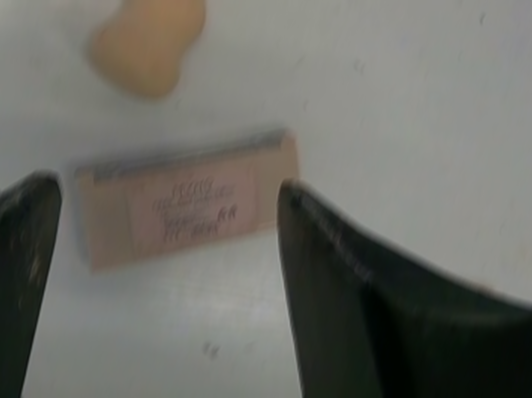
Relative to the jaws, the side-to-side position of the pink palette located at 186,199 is 0.4 cm right.
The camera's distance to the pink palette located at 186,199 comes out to 26.8 cm.
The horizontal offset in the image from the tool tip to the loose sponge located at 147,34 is 1.1 cm left.
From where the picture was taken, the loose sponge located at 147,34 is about 23.0 cm away.
